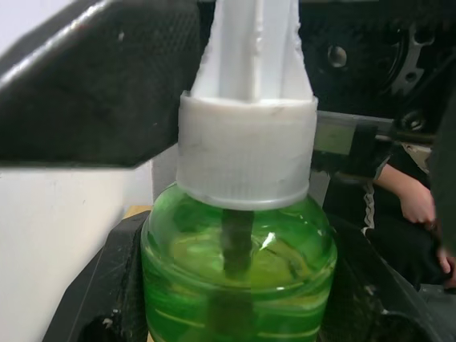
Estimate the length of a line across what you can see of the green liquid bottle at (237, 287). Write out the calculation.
Physical size ≈ 3.8 cm
Endpoints: (144, 278), (327, 296)
Size in pixels = sqrt((327 - 144)^2 + (296 - 278)^2) = 184 px
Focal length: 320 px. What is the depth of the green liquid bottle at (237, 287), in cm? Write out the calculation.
Depth = focal length * physical size / size in pixels = 320 * 3.8 / 184 = 6.6 cm
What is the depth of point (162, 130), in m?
0.062
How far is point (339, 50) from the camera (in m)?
0.079
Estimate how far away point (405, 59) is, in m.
0.082
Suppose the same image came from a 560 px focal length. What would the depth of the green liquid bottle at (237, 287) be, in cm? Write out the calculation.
Depth = focal length * physical size / size in pixels = 560 * 3.8 / 184 = 11.6 cm
